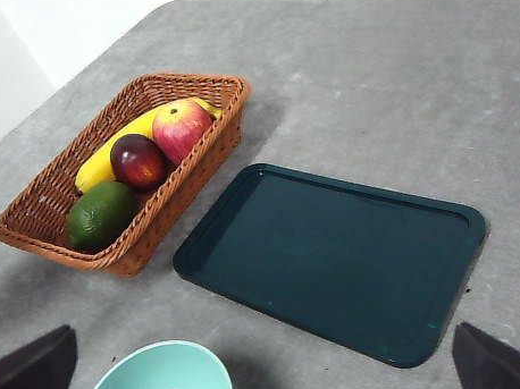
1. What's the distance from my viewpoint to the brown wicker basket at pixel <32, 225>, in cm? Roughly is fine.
58 centimetres
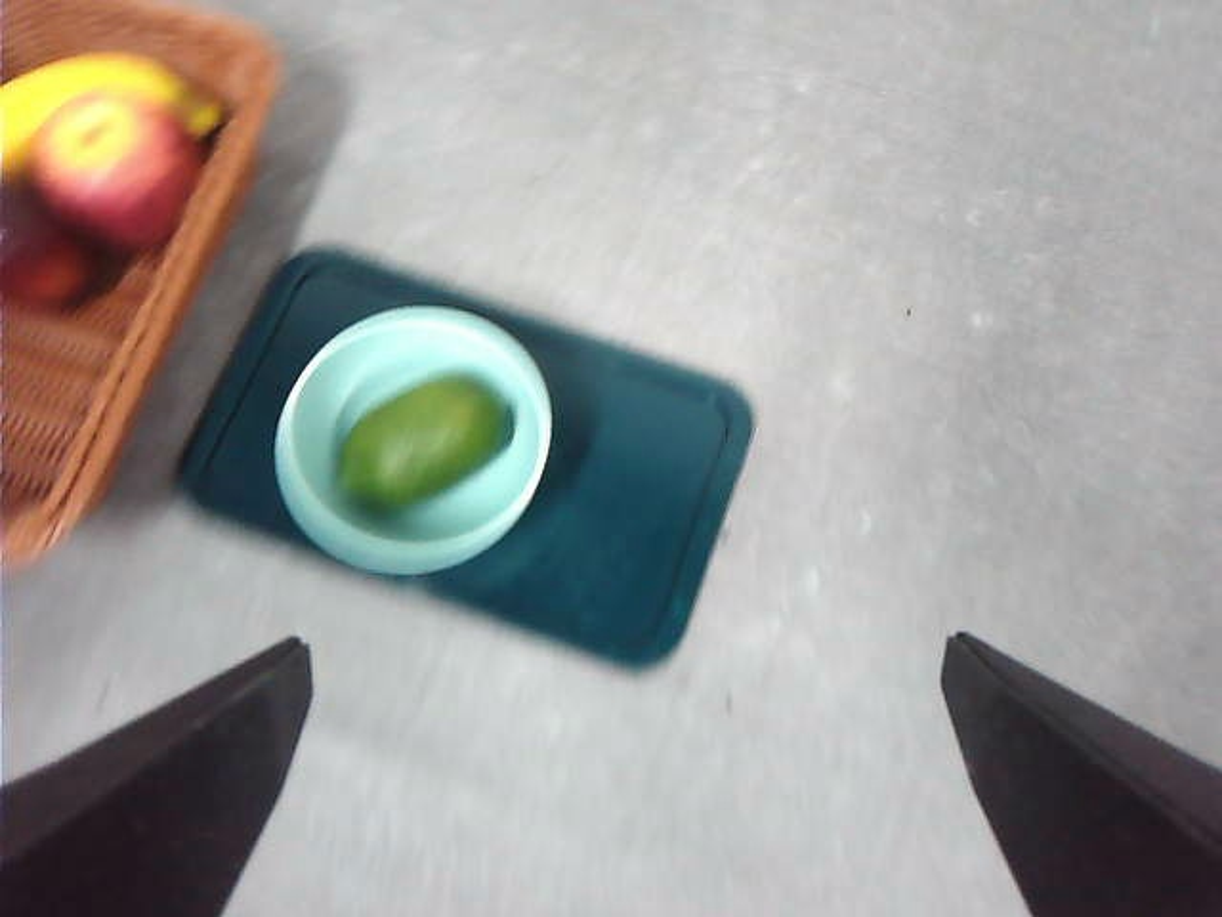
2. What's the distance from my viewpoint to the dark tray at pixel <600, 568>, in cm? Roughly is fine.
44 centimetres
